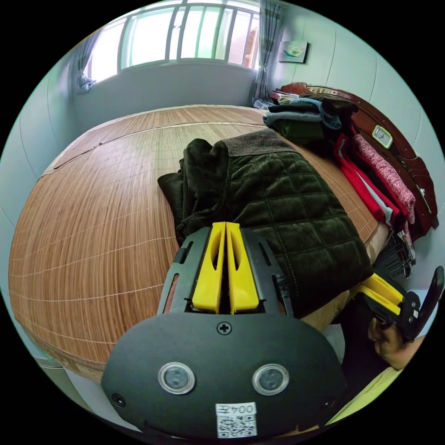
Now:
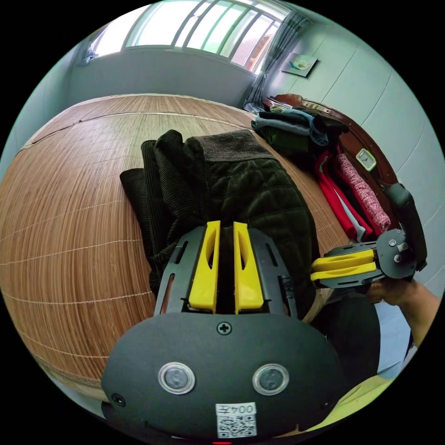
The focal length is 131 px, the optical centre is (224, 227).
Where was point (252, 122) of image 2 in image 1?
[264, 118]
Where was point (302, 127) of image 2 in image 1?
[313, 114]
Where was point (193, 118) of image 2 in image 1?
[207, 125]
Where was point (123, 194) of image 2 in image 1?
[157, 200]
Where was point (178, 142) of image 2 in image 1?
moved
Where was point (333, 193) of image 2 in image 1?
[356, 176]
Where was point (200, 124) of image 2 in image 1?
[215, 129]
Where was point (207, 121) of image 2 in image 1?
[220, 126]
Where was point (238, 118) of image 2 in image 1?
[249, 117]
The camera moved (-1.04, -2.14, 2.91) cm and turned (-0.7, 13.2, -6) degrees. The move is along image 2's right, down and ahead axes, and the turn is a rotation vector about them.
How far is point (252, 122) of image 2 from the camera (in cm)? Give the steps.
In image 1: (264, 118)
Lens distortion: too large to triangulate
Estimated depth ≈ 101.2 cm
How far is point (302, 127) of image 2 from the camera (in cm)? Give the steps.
In image 1: (313, 114)
Lens distortion: too large to triangulate
Estimated depth ≈ 73.2 cm
